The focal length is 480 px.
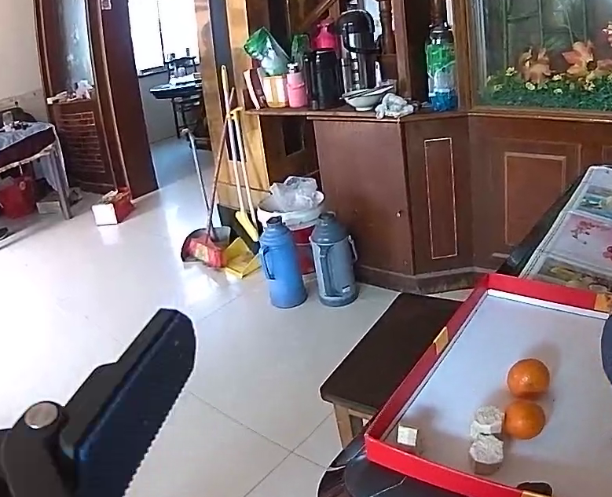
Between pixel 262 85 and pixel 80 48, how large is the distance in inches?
103.59

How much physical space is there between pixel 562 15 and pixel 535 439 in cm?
149.5

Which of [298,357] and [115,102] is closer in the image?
[298,357]

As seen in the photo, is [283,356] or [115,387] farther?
[283,356]

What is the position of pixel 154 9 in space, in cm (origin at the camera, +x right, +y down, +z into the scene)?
(-182.3, -258.2, 480.7)

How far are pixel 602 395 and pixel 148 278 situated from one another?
232.4cm

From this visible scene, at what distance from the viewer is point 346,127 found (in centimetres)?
178.2

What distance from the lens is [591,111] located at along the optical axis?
1329 millimetres

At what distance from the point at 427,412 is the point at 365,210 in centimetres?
156.9

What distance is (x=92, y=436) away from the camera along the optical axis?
0.247 ft

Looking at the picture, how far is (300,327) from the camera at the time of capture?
1.858 metres

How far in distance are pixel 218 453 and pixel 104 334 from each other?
0.913 metres

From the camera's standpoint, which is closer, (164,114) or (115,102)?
(115,102)

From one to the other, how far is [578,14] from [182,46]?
4.854 meters

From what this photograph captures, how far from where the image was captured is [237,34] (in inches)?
81.46

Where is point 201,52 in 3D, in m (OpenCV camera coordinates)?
(-0.565, -0.974, 2.295)

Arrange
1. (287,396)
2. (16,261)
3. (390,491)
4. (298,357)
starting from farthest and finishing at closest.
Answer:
1. (16,261)
2. (298,357)
3. (287,396)
4. (390,491)

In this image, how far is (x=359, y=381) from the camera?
836 millimetres

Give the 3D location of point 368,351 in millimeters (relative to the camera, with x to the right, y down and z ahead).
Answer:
(113, 197, 903)

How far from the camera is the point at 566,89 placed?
4.545 feet

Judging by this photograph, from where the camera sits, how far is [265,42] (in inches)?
76.93

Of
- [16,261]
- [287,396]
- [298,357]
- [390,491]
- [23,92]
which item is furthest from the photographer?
[23,92]

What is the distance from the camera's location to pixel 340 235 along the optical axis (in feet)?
6.131
